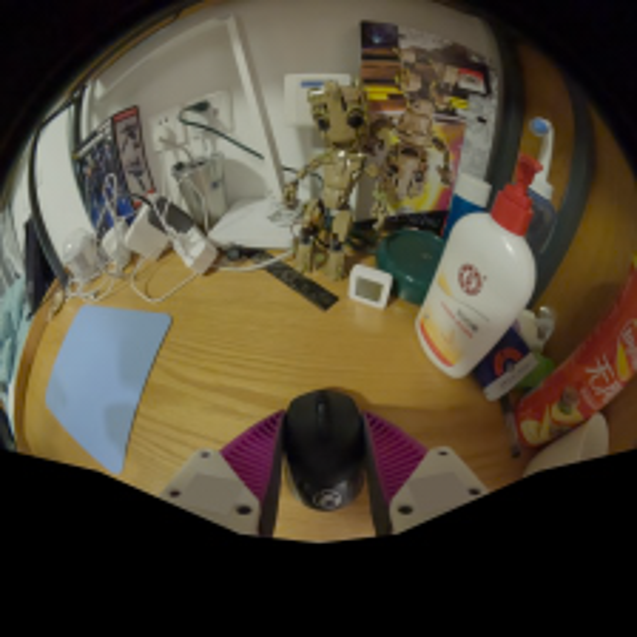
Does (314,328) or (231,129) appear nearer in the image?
(314,328)

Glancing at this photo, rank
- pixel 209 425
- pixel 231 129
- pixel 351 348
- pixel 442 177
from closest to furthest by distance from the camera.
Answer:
pixel 209 425 < pixel 351 348 < pixel 442 177 < pixel 231 129

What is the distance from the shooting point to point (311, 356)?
23.5cm

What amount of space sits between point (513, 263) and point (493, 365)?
0.412 ft

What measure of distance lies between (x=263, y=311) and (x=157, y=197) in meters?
0.241

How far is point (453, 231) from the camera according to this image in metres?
0.158

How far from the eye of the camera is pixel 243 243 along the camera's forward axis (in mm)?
329

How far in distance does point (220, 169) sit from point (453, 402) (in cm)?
44.1

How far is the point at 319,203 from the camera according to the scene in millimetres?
272

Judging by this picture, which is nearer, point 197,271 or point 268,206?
point 197,271

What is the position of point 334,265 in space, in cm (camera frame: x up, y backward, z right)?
(6.1, -28.7, 1.8)

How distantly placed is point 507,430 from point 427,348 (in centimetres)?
12.7

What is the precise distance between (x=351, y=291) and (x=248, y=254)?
15.8 cm

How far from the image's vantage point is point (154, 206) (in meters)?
0.260

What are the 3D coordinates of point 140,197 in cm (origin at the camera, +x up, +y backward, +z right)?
(16.8, -24.7, -24.9)

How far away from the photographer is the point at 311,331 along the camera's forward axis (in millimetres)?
254

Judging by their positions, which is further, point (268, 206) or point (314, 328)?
point (268, 206)

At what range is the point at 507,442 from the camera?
163 millimetres

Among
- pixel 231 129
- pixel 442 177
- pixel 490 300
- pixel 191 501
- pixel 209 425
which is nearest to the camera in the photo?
pixel 191 501

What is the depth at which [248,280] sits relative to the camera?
305mm

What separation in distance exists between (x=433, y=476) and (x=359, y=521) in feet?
0.331

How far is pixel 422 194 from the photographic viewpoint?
0.305m

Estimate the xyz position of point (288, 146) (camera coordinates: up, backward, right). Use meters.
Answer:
(0.276, -0.330, -0.049)
